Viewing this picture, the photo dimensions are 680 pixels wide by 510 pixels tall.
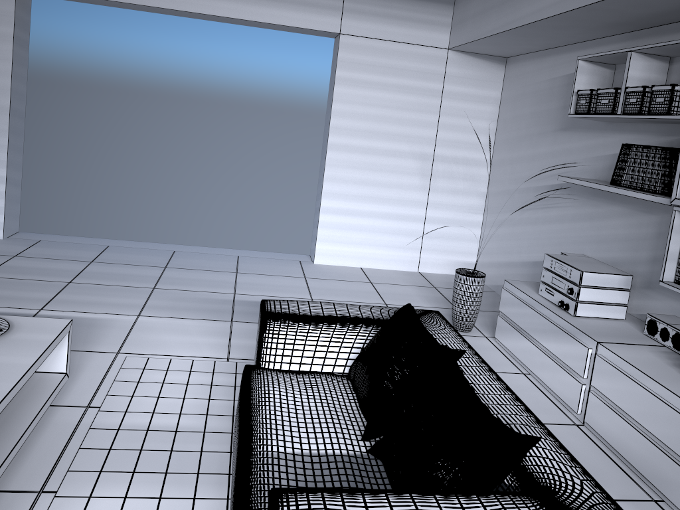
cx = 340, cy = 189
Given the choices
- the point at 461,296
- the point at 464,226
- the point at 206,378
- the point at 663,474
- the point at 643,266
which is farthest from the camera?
the point at 464,226

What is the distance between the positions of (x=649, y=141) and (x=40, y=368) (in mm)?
3552

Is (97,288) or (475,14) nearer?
(97,288)

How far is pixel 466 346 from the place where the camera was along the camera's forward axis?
7.97 ft

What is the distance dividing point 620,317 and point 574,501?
7.33 ft

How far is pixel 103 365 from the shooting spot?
3.08 m

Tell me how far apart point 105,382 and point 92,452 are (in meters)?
0.62

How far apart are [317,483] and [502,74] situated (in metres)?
4.77

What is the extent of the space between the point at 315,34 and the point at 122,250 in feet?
9.01

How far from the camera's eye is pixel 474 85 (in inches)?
226

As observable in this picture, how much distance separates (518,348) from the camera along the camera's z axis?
376 centimetres

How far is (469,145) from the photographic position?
229 inches

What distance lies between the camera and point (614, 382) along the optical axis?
2802 mm

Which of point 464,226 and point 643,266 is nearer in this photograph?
point 643,266

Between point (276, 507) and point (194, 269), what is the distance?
154 inches

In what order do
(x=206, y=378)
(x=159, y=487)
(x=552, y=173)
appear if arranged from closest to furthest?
(x=159, y=487), (x=206, y=378), (x=552, y=173)

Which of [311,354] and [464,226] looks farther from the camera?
[464,226]

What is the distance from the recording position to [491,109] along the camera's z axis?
5803mm

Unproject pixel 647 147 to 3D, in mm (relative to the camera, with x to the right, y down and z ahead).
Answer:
(1713, -238, 3257)

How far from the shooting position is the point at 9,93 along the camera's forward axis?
5.14m

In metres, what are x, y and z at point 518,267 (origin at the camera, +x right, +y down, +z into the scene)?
(1.55, 0.67, 5.10)

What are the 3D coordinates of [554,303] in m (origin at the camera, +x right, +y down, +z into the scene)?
(1.32, 0.70, 3.60)

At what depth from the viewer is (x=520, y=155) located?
5.27 metres
